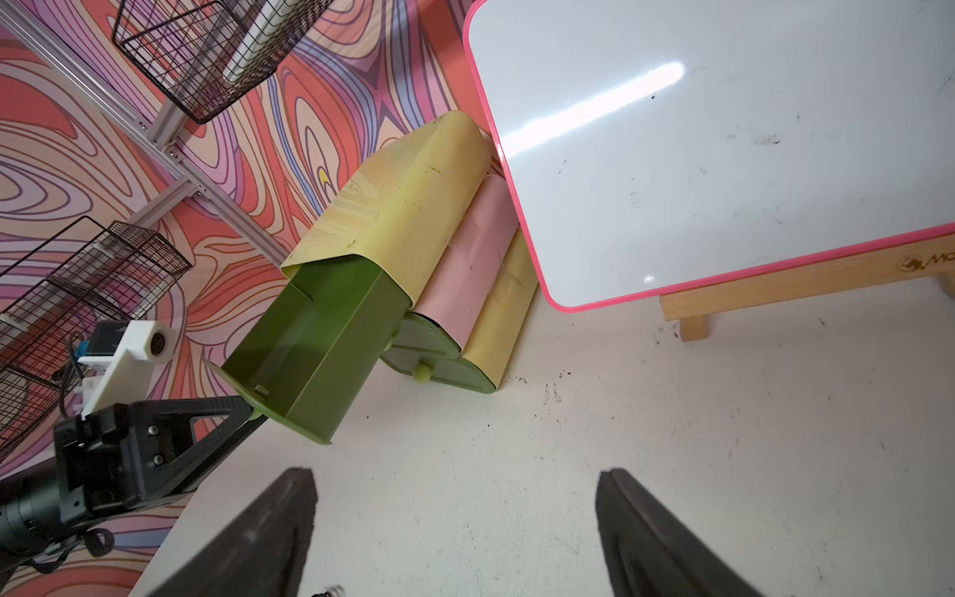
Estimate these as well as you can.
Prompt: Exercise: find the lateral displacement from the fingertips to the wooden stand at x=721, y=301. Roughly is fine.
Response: Right 8 in

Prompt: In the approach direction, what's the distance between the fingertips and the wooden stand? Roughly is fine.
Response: Around 7 in

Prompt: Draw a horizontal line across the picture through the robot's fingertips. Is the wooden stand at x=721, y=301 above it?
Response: Yes

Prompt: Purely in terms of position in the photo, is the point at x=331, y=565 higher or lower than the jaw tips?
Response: Lower

